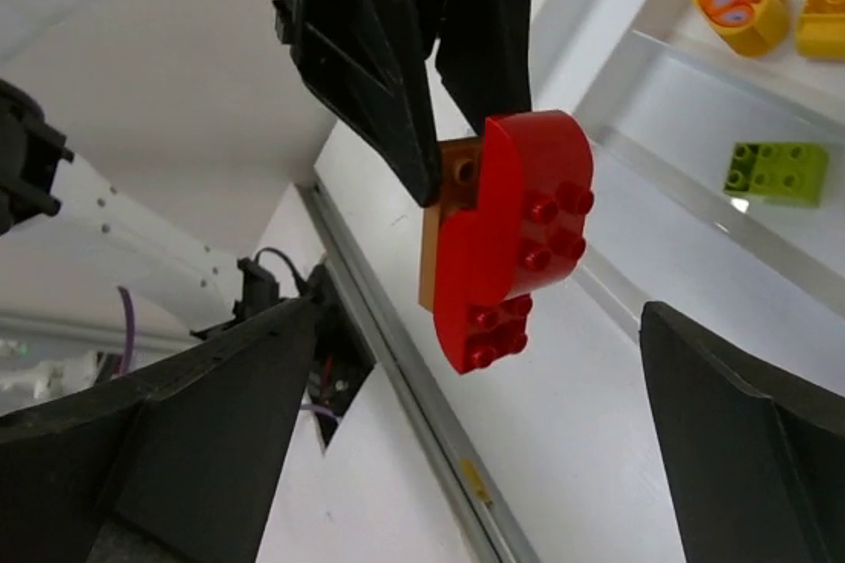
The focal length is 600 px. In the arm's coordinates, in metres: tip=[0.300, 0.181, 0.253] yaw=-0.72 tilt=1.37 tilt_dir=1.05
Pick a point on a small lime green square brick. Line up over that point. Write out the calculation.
Small lime green square brick: pixel (783, 173)
Where the gripper would land: (818, 407)
Gap right in the image ≈ 0.013 m (measured in the arm's xy plane; from this camera angle, the point appears left of the landing spot)
Gap up in the image ≈ 0.120 m
Image right, in the arm's axes = (cos(yaw), sin(yaw)) = (cos(-0.72), sin(-0.72)) = (0.752, -0.659)
Image up, in the arm's axes = (-sin(yaw), cos(yaw)) = (0.659, 0.752)
Move = gap right × image right + gap up × image up = 0.013 × (0.752, -0.659) + 0.120 × (0.659, 0.752) = (0.089, 0.082) m
New position = tip + move = (0.300, 0.181) + (0.089, 0.082) = (0.389, 0.263) m
Distance to move = √(0.089² + 0.082²) = 0.121 m
Lined up before the move (within 0.02 m)? 0.121 ≥ 0.02, so no
